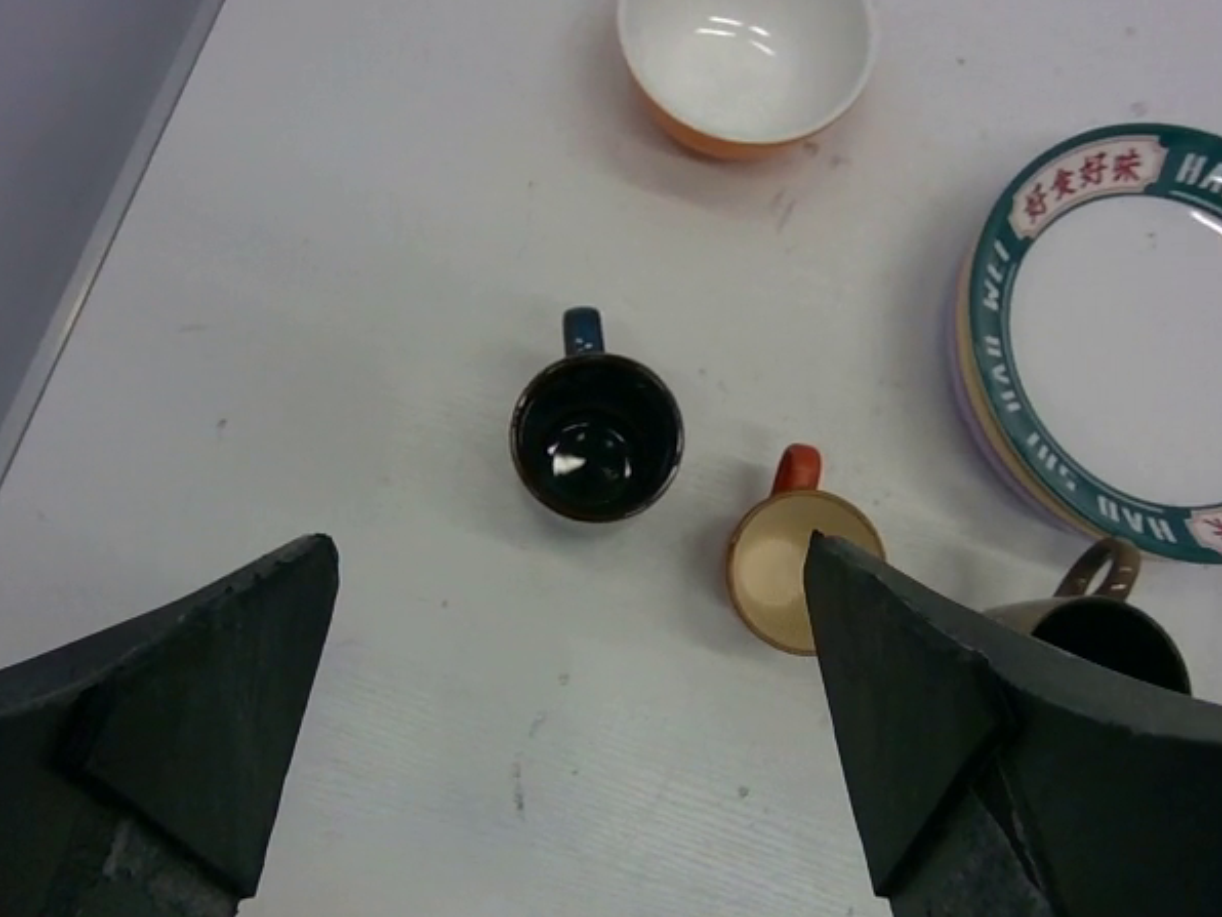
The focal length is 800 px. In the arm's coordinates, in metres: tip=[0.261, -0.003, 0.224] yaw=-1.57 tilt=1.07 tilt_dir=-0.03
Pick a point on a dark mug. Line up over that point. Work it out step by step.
Dark mug: at (597, 433)
Where the gripper would land: (554, 623)
Gap right in the picture ≈ 0.018 m
Gap up in the picture ≈ 0.082 m
Picture right, in the arm's axes = (cos(yaw), sin(yaw)) = (cos(-1.57), sin(-1.57)) = (0.001, -1.000)
Picture up, in the arm's axes = (-sin(yaw), cos(yaw)) = (1.000, 0.001)
Move = gap right × picture right + gap up × picture up = 0.018 × (0.001, -1.000) + 0.082 × (1.000, 0.001) = (0.082, -0.018) m
Goal = tip + move = (0.261, -0.003) + (0.082, -0.018) = (0.343, -0.021) m
Distance to move = √(0.082² + (-0.018)²) = 0.084 m
Lined up to begin with (within 0.02 m)? 0.084 ≥ 0.02, so no
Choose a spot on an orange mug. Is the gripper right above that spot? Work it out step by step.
Orange mug: at (769, 540)
Where the gripper would land: (554, 623)
Gap right in the picture ≈ 0.091 m
Gap up in the picture ≈ 0.034 m
Picture right, in the arm's axes = (cos(yaw), sin(yaw)) = (cos(-1.57), sin(-1.57)) = (0.001, -1.000)
Picture up, in the arm's axes = (-sin(yaw), cos(yaw)) = (1.000, 0.001)
Move = gap right × picture right + gap up × picture up = 0.091 × (0.001, -1.000) + 0.034 × (1.000, 0.001) = (0.034, -0.091) m
Goal = tip + move = (0.261, -0.003) + (0.034, -0.091) = (0.295, -0.094) m
Distance to move = √(0.034² + (-0.091)²) = 0.097 m
Lined up (within 0.02 m)? 0.097 ≥ 0.02, so no
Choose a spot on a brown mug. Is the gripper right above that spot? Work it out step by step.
Brown mug: at (1093, 626)
Where the gripper would land: (554, 623)
Gap right in the picture ≈ 0.197 m
Gap up in the picture ≈ -0.003 m
Picture right, in the arm's axes = (cos(yaw), sin(yaw)) = (cos(-1.57), sin(-1.57)) = (0.001, -1.000)
Picture up, in the arm's axes = (-sin(yaw), cos(yaw)) = (1.000, 0.001)
Move = gap right × picture right + gap up × picture up = 0.197 × (0.001, -1.000) + (-0.003) × (1.000, 0.001) = (-0.003, -0.197) m
Goal = tip + move = (0.261, -0.003) + (-0.003, -0.197) = (0.258, -0.200) m
Distance to move = √((-0.003)² + (-0.197)²) = 0.197 m
Lined up (within 0.02 m)? 0.197 ≥ 0.02, so no
